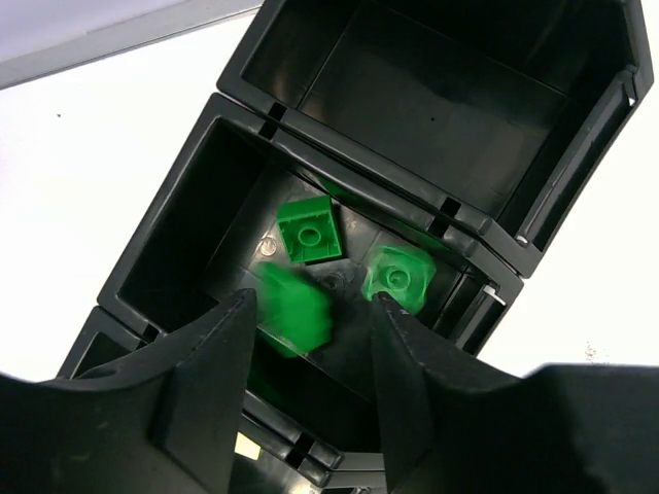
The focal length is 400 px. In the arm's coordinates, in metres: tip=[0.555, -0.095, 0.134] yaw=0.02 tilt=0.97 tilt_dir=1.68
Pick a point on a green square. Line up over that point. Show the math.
Green square: pixel (305, 221)
Where the gripper would land: (339, 294)
Error right in the picture: about -0.017 m
Error up in the picture: about 0.042 m
Picture right, in the arm's axes = (cos(yaw), sin(yaw)) = (cos(0.02), sin(0.02)) = (1.000, 0.020)
Picture up, in the arm's axes = (-sin(yaw), cos(yaw)) = (-0.020, 1.000)
Move = error right * picture right + error up * picture up = -0.017 * (1.000, 0.020) + 0.042 * (-0.020, 1.000) = (-0.018, 0.042) m
Target = tip + move = (0.555, -0.095) + (-0.018, 0.042) = (0.537, -0.053) m
Length of the move = sqrt((-0.018)^2 + 0.042^2) = 0.046 m
Lined up to begin with (within 0.02 m)? 0.046 >= 0.02, so no
